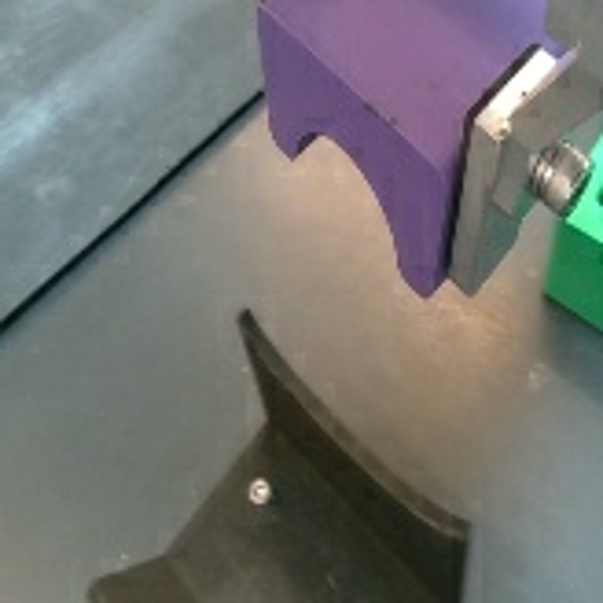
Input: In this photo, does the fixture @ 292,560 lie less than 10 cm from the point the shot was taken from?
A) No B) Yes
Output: A
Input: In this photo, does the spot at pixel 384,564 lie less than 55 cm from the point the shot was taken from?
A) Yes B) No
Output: A
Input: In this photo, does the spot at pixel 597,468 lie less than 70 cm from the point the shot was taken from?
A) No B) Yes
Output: B
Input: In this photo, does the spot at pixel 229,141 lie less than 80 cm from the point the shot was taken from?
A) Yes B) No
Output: A
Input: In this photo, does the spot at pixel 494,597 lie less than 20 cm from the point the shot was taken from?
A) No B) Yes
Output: A
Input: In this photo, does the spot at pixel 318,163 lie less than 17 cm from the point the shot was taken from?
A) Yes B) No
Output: B
